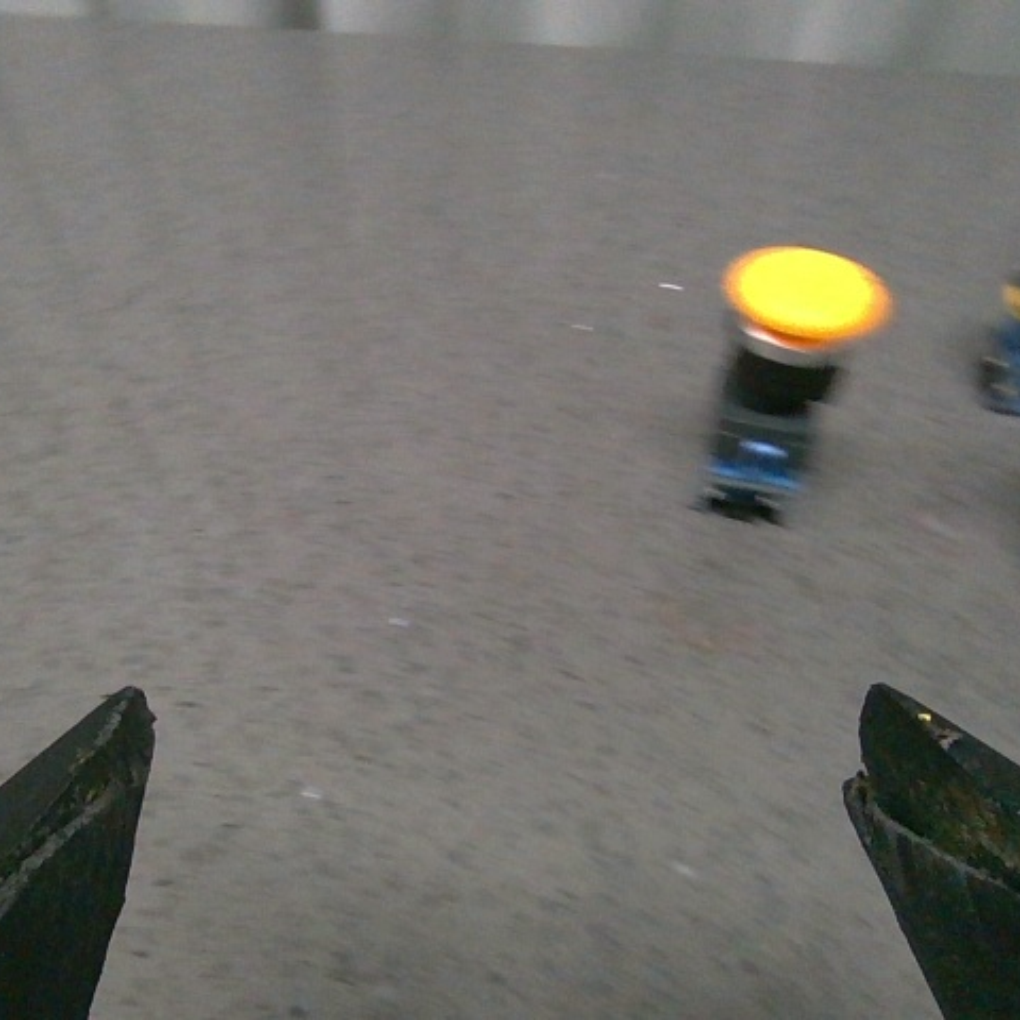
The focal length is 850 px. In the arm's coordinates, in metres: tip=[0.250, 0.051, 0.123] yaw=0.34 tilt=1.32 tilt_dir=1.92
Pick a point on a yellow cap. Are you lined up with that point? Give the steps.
Yellow cap: at (812, 298)
Where the gripper would land if it went straight down: (467, 1001)
Gap right in the image ≈ 0.099 m
Gap up in the image ≈ 0.151 m
Image right, in the arm's axes = (cos(yaw), sin(yaw)) = (cos(0.34), sin(0.34)) = (0.943, 0.333)
Image up, in the arm's axes = (-sin(yaw), cos(yaw)) = (-0.333, 0.943)
Move = gap right × image right + gap up × image up = 0.099 × (0.943, 0.333) + 0.151 × (-0.333, 0.943) = (0.043, 0.175) m
Target = tip + move = (0.250, 0.051) + (0.043, 0.175) = (0.293, 0.226) m
Distance to move = √(0.043² + 0.175²) = 0.180 m
Lined up (within 0.02 m)? 0.180 ≥ 0.02, so no
